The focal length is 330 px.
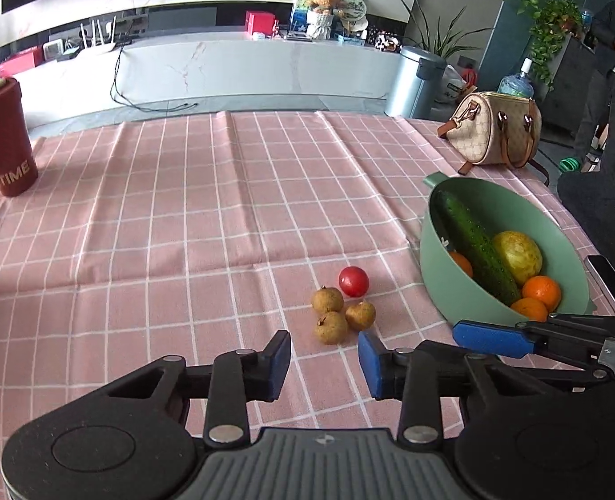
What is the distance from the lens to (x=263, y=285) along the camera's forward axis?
299 millimetres

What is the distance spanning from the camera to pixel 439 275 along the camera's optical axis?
0.867 feet

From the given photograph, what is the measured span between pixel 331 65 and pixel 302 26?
0.998 ft

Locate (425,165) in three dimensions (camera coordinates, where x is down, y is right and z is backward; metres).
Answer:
(-0.138, 0.190, -0.503)

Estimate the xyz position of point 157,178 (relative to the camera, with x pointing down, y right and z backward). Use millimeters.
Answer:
(-91, -191, -385)

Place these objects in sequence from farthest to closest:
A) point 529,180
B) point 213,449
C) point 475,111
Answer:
point 529,180, point 475,111, point 213,449

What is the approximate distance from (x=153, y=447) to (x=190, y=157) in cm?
42.9

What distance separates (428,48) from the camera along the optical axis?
1725 millimetres

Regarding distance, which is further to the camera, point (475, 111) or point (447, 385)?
point (475, 111)

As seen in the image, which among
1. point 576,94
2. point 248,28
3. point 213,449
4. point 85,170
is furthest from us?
point 576,94

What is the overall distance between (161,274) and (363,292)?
188mm

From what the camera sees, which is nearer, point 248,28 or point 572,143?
point 248,28

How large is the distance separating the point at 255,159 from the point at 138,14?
162.2cm

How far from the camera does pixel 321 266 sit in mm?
324

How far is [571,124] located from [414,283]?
339.5cm

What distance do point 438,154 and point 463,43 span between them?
6.701 ft

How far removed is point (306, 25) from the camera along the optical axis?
5.102 feet

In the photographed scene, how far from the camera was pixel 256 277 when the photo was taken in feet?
1.00

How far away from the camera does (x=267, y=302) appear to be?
0.29 meters

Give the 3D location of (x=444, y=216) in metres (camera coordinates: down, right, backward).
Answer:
(-0.034, 0.135, -0.307)

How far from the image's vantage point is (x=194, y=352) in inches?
9.59

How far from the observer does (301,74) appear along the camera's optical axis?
159.6 cm

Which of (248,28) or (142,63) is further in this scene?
(248,28)
